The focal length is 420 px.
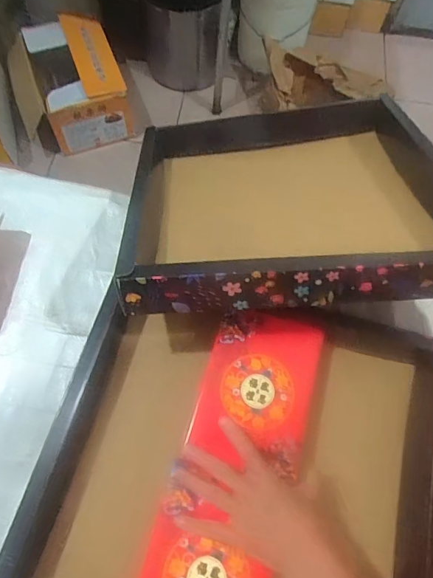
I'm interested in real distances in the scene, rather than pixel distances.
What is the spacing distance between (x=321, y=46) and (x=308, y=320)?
5.385 ft

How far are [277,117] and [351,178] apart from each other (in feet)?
0.561

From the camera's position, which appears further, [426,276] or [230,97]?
[230,97]

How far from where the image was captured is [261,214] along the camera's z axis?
740 mm

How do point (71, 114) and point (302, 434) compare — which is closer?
point (302, 434)

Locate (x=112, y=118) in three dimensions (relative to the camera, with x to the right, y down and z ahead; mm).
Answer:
(-350, -573, 1396)

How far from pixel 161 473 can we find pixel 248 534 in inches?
6.89

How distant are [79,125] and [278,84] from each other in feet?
2.236

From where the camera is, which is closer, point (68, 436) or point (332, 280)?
point (332, 280)

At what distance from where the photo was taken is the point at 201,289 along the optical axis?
1.456 feet

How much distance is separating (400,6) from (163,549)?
2049mm

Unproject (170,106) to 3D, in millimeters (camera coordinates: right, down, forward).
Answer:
(-188, -748, 1707)

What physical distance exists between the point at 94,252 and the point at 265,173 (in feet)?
1.105

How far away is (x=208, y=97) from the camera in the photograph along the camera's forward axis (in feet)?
5.371

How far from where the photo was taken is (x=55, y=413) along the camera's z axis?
0.520 meters

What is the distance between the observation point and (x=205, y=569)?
0.420 m

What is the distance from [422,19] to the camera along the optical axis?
5.724 ft

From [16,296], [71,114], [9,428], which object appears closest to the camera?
[9,428]

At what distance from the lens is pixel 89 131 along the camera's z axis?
55.58 inches

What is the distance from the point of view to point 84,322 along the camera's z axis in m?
0.568

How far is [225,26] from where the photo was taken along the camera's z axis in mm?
1387

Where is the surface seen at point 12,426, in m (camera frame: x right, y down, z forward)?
(-0.246, 0.165, 0.503)

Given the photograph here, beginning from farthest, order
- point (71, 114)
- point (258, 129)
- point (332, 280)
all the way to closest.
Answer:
1. point (71, 114)
2. point (258, 129)
3. point (332, 280)
